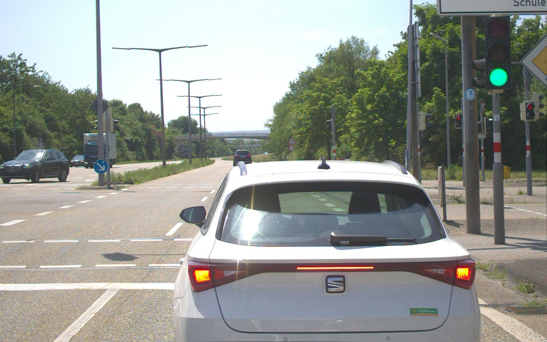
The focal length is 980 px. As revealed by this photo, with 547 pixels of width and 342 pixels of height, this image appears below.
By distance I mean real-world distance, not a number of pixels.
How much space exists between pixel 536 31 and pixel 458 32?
9651mm

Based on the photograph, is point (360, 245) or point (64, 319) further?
point (64, 319)

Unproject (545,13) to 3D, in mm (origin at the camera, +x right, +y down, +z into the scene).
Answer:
(4747, -2646, 16936)

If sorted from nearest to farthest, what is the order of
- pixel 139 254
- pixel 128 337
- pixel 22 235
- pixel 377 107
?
pixel 128 337 < pixel 139 254 < pixel 22 235 < pixel 377 107

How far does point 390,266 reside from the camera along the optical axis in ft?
15.6

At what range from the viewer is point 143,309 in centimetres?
938

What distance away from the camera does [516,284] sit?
10917 mm

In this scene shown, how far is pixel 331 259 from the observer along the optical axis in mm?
4802

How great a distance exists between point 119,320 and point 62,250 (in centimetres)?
647

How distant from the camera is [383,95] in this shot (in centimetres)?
6552

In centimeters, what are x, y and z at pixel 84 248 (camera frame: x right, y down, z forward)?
(-289, 125, 1511)

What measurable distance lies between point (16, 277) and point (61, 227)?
7.73 m

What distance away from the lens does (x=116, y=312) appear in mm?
9300

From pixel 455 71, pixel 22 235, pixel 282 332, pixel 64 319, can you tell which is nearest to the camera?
pixel 282 332

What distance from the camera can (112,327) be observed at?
27.9ft

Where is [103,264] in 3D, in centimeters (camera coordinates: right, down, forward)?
(-223, 128, 1296)

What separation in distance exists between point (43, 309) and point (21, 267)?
137 inches

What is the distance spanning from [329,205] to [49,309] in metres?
5.11

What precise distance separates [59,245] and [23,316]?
6761 millimetres

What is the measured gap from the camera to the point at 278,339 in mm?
4725

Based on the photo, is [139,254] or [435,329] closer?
[435,329]

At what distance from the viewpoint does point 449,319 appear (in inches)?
189

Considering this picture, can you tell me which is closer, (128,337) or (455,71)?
(128,337)
